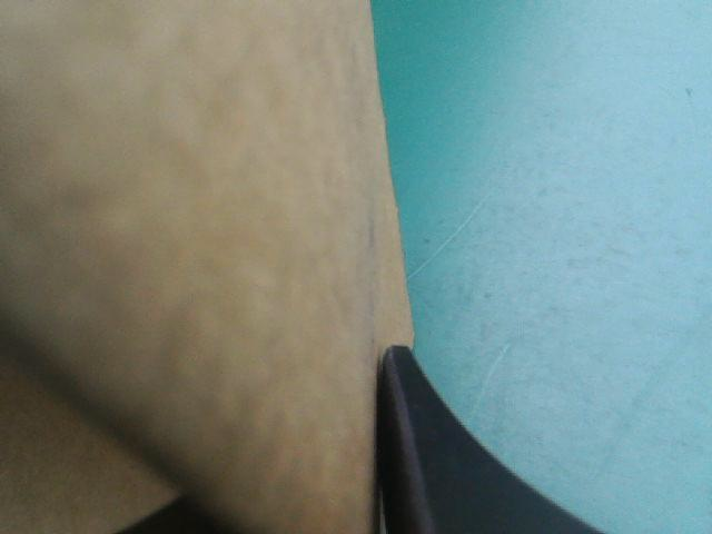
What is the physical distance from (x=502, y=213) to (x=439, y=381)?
65 millimetres

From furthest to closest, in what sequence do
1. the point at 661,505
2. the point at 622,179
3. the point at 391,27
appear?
the point at 391,27
the point at 622,179
the point at 661,505

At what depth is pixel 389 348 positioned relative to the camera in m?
0.116

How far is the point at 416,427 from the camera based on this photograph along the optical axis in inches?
3.35

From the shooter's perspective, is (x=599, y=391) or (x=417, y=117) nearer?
(x=599, y=391)

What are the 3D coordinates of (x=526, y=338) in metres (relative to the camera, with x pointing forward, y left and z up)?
(0.181, -0.056, -0.032)

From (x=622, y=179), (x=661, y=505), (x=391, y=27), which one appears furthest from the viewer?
(x=391, y=27)

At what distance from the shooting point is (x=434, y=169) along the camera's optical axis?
8.44 inches

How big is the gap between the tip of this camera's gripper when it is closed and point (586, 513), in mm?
86

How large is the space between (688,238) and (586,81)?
72mm

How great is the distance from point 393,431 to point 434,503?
0.024 meters

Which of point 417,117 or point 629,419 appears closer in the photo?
point 629,419

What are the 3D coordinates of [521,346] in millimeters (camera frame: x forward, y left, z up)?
(180, -54, -34)

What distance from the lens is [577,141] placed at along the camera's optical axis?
8.08 inches

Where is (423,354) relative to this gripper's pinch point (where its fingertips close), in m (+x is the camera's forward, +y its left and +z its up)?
(0.064, -0.022, -0.006)

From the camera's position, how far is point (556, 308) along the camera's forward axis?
7.18 inches

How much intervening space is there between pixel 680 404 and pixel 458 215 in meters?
0.091

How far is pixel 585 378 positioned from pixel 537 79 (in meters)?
0.118

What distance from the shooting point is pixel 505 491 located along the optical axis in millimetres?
69

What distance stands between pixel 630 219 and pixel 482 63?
3.47 inches

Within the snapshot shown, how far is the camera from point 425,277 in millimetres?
198

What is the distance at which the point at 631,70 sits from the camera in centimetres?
21.2

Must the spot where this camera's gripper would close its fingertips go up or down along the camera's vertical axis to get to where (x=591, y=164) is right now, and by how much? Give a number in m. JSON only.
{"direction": "up", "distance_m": 0.060}

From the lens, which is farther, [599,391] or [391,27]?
[391,27]

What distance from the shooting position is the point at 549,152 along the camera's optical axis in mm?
206

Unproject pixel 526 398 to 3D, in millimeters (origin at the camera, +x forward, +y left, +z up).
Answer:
(173, -54, -49)

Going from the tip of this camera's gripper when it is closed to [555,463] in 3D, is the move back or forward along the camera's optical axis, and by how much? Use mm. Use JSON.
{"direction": "forward", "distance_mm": 42}
